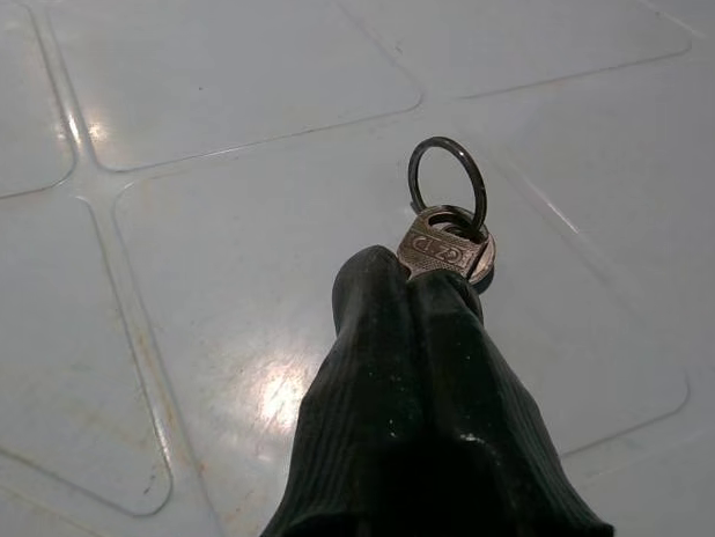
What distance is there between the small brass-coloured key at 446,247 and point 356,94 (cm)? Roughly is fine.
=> 6 centimetres
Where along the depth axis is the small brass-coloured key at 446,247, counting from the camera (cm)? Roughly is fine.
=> 14 centimetres
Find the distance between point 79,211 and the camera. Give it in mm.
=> 121 millimetres
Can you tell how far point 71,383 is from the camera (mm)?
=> 96 millimetres
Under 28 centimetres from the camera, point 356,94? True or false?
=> true
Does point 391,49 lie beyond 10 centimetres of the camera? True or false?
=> true
